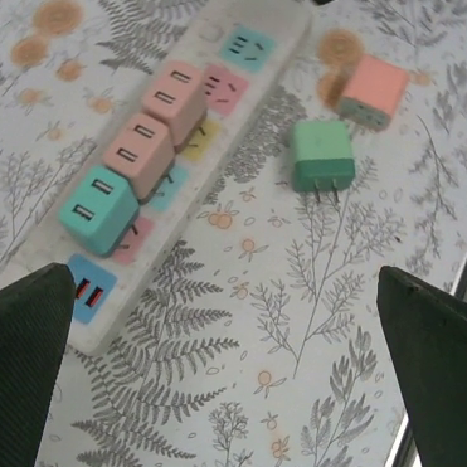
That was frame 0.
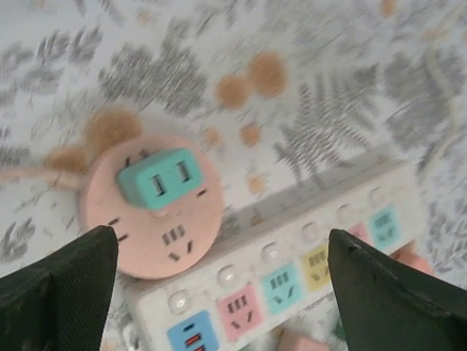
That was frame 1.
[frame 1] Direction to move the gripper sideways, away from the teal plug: right.
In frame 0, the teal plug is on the left.
